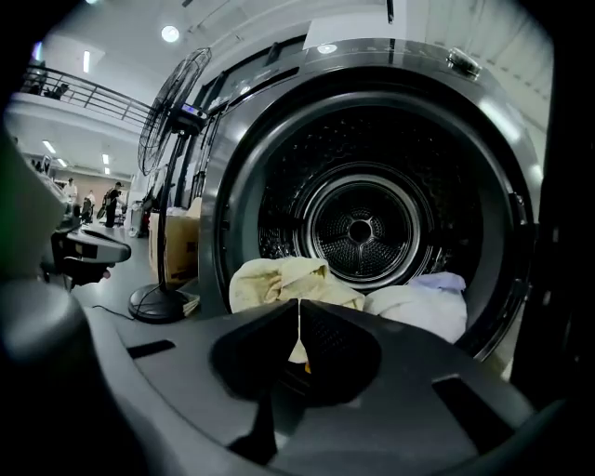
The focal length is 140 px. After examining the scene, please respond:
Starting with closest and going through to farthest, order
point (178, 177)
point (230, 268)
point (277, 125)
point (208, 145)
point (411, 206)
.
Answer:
point (277, 125), point (230, 268), point (411, 206), point (208, 145), point (178, 177)

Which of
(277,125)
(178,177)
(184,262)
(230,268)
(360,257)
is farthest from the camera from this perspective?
(178,177)

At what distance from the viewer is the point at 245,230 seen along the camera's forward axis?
0.229 m

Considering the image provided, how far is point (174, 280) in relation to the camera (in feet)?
2.510

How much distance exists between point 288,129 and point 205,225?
0.689ft

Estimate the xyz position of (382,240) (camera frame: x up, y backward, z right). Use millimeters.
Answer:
(-37, -559, 360)

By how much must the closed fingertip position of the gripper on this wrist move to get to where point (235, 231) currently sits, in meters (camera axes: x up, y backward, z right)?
(0.053, -0.114, -0.099)

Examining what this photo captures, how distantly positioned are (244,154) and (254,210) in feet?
0.313

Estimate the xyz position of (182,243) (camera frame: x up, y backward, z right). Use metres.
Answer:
(-0.081, -0.827, -0.829)

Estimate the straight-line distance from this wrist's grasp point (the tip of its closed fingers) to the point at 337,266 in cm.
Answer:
56.3

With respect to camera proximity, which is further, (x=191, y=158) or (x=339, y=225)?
(x=191, y=158)

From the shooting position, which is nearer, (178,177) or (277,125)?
(277,125)

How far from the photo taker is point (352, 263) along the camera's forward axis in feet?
1.980

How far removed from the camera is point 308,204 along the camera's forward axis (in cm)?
61.7

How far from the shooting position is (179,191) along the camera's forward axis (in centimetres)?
236.1

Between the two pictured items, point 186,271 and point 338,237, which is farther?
point 186,271

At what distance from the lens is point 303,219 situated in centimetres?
63.0

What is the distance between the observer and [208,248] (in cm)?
21.9

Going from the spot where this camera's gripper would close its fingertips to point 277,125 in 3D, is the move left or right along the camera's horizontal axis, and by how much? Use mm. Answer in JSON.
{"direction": "left", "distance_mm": 27}

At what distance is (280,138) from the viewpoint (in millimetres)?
187

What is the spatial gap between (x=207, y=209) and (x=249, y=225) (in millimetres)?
84

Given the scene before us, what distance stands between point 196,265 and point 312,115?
3.981ft

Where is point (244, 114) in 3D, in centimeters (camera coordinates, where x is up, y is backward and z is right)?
(21.4, -20.3, -10.1)

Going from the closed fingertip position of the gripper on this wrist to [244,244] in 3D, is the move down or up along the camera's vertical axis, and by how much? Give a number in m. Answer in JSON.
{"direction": "up", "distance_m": 0.032}

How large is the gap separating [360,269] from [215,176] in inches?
24.35

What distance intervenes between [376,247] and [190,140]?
3.871 metres

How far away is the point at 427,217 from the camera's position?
428 millimetres
